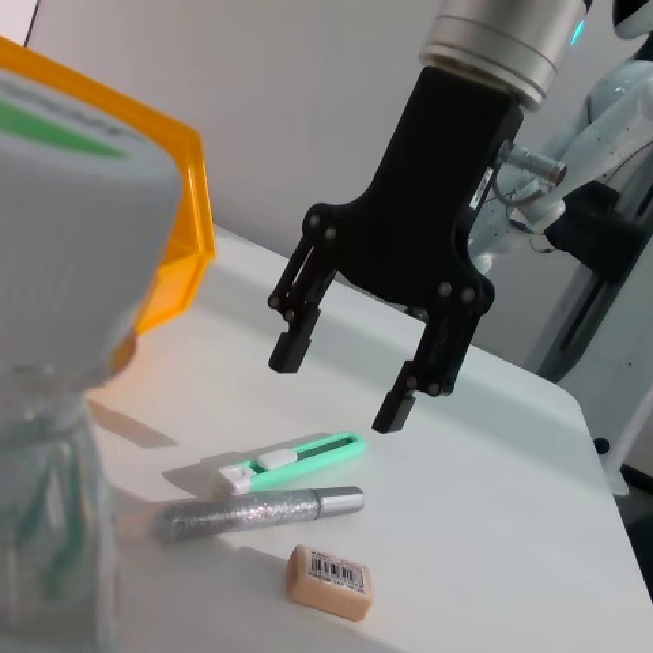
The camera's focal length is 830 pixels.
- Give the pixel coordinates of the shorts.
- no shorts in this image
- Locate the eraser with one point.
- (331, 580)
